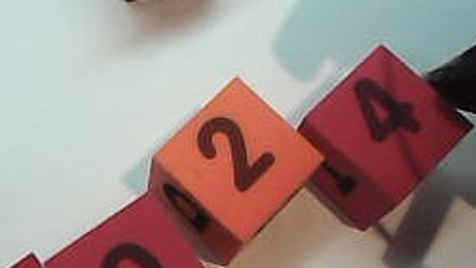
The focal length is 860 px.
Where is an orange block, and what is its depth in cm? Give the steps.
Location: (234, 166)
Endpoints: (185, 125), (274, 214)
Span in the image = √((274 - 185)² + (214 - 125)²) = 126 px
Real span ≈ 5.0 cm
Depth = focal length · real span / span in the image = 860 · 5.0 / 126 = 34.1 cm
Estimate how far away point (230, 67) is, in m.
0.420
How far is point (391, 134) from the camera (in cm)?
35.6
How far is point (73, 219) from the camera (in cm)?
38.9
